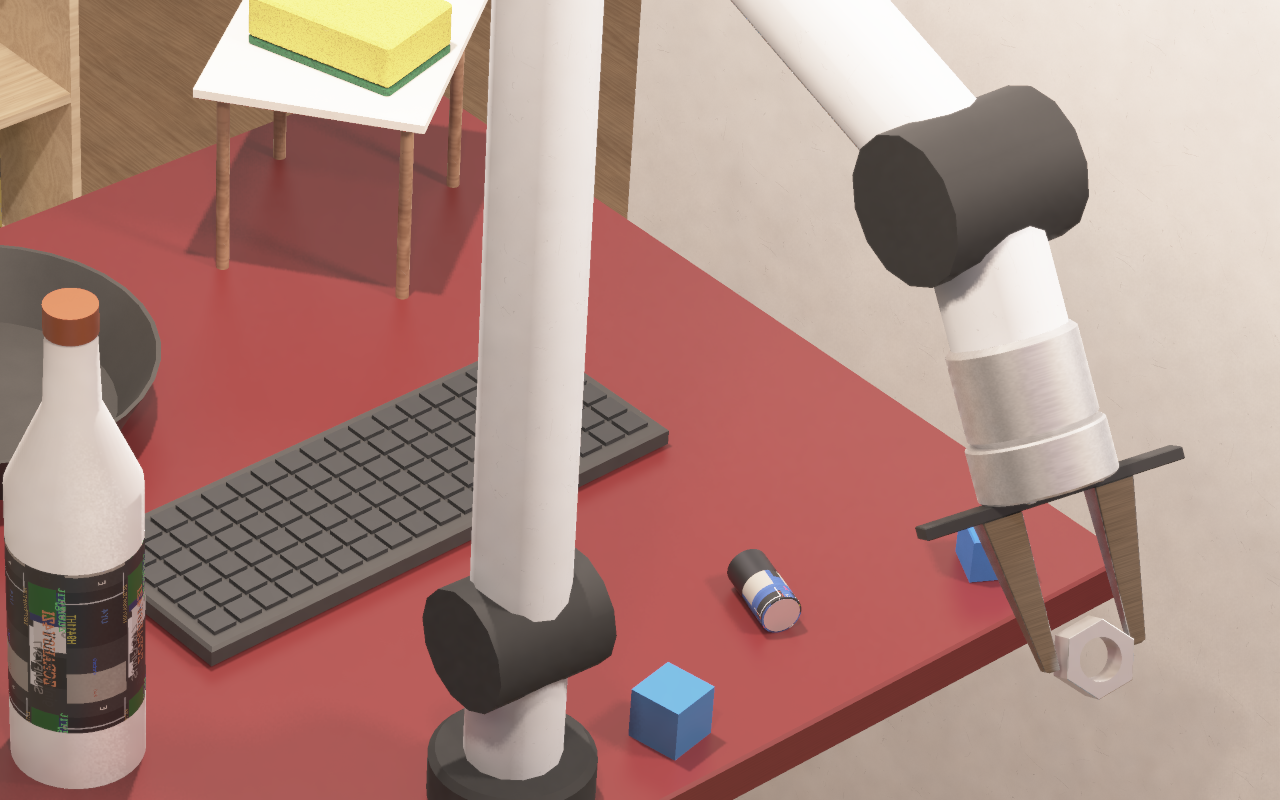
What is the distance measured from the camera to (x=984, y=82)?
3108 mm

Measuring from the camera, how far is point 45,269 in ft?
9.59

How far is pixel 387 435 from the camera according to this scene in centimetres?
283.0

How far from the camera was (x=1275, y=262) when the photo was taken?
295.1cm

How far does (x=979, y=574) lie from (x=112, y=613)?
555 millimetres

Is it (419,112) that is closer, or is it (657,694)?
(657,694)

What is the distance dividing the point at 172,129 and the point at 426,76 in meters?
1.96

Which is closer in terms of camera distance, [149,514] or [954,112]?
[954,112]

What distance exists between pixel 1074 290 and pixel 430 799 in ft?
2.45

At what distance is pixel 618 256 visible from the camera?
3.04m

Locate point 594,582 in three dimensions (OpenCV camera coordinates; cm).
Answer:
(-2.5, 9.9, 250.2)

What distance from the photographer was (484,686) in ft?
8.15

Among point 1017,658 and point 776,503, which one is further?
point 1017,658

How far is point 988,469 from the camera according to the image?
2.07m

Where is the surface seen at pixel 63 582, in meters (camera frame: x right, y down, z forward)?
(-0.311, 0.098, 2.484)

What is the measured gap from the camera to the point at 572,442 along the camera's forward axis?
242.6 cm

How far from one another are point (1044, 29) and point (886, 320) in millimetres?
317
